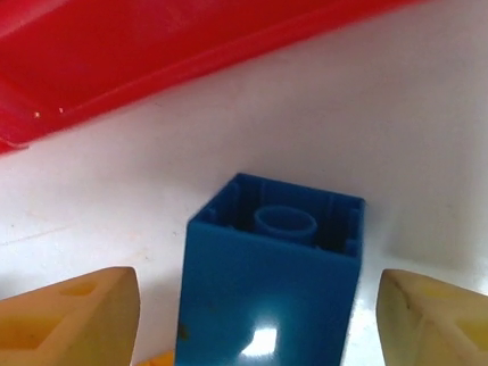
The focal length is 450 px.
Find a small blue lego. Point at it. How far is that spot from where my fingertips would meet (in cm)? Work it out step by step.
Where the fingertips would meet: pixel (259, 291), depth ≈ 9.4 cm
Small blue lego: pixel (273, 246), depth ≈ 7.7 cm
Ahead = object depth - fingertip depth = 7.7 - 9.4 = -1.7 cm
Right of the fingertips ≈ 0.2 cm
Down from the fingertips ≈ -1.4 cm
Total distance = √(ahead² + right² + down²) = √((-1.7)² + 0.2² + (-1.4)²) = 2.2 cm
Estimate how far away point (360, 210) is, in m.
0.098
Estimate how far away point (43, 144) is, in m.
0.124
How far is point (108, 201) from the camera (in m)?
0.122
